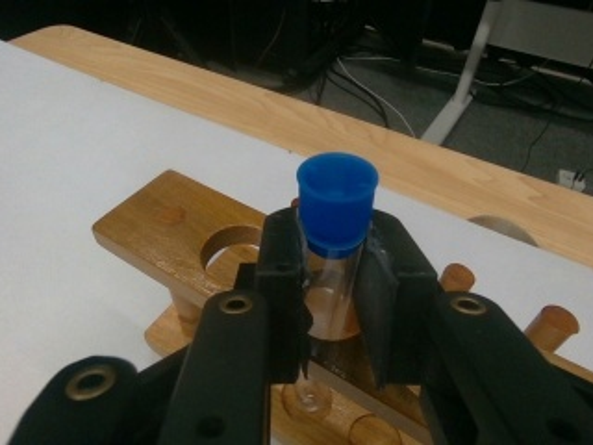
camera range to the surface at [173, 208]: 12.9 centimetres
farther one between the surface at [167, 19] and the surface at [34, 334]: the surface at [167, 19]
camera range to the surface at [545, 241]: 26.9 centimetres
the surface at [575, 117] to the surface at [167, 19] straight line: 153.5 centimetres
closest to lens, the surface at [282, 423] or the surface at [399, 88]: the surface at [282, 423]
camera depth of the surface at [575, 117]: 153.6 centimetres
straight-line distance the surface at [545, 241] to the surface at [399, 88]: 152.6 centimetres
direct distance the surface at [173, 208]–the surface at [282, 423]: 9.1 centimetres
